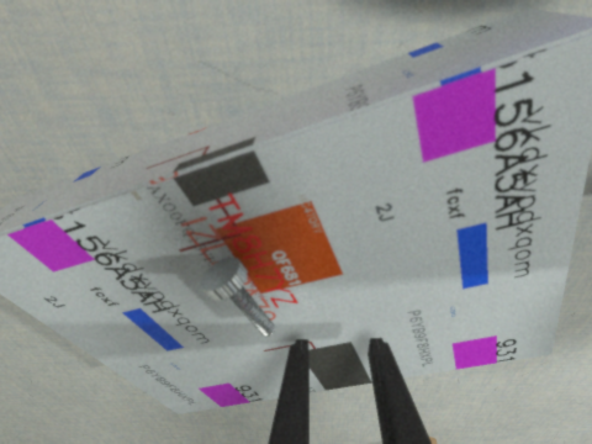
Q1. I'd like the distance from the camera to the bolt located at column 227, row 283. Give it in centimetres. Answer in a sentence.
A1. From where the picture was taken, the bolt located at column 227, row 283 is about 9.9 centimetres away.

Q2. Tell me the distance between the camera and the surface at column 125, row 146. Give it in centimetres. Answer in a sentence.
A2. The z-distance from the camera to the surface at column 125, row 146 is 12.5 centimetres.

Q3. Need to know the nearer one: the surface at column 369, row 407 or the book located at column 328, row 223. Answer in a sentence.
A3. Of the surface at column 369, row 407 and the book located at column 328, row 223, the one in front from the camera's view is the book located at column 328, row 223.

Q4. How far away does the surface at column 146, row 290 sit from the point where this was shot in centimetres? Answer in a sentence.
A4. The range from the camera to the surface at column 146, row 290 is 12.3 centimetres.

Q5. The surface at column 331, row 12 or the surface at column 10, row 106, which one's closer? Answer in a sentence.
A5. Of the surface at column 331, row 12 and the surface at column 10, row 106, the one nearer the lens is the surface at column 331, row 12.

